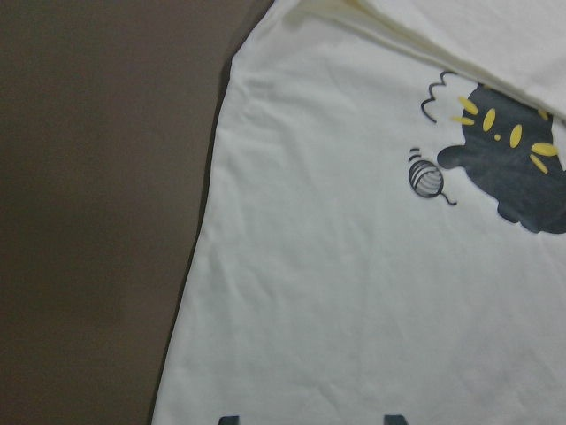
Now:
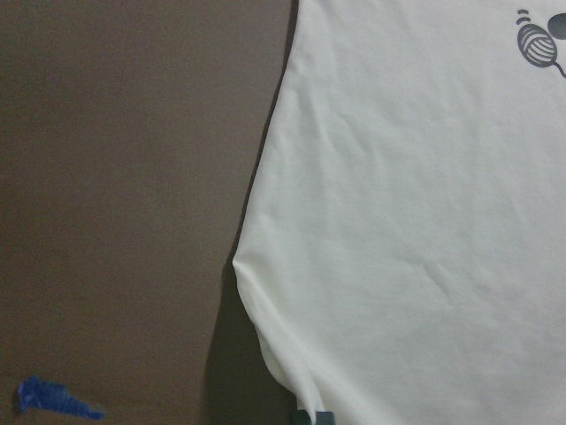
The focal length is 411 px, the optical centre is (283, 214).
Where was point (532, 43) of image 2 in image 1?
[422, 178]
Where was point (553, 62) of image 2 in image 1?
[439, 192]
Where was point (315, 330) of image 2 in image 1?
out of view
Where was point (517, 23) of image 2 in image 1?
[409, 161]
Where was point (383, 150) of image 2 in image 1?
[285, 293]
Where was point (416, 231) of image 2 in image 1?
[312, 359]
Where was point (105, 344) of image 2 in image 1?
out of view
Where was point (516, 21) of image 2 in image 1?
[408, 159]
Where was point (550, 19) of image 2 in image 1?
[439, 153]
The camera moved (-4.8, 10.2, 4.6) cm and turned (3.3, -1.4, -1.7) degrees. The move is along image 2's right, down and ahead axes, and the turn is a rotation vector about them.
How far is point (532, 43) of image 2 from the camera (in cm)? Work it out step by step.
Match in image 1: (422, 178)
Lens distortion: small
With the camera's turn undone = (422, 178) rotated by (-3.3, 1.4, 1.7) degrees = (434, 206)
Shift in y = 206 - 43 = 163 px
Pixels from centre = 206 - 214 = -8 px
Depth = (focal length * move down - pixels from centre * move ahead) / shift = (411 * 10.2 - (-8) * 4.6) / 163 = (4192.2 - (-36.8)) / 163 = 4229 / 163 = 25.9 cm
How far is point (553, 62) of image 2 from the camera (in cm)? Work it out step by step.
Match in image 1: (439, 192)
Lens distortion: small
With the camera's turn undone = (439, 192) rotated by (-3.3, 1.4, 1.7) degrees = (451, 220)
Shift in y = 220 - 62 = 158 px
Pixels from centre = 220 - 214 = 6 px
Depth = (focal length * move down - pixels from centre * move ahead) / shift = (411 * 10.2 - 6 * 4.6) / 158 = (4192.2 - 27.6) / 158 = 4164.6 / 158 = 26.4 cm
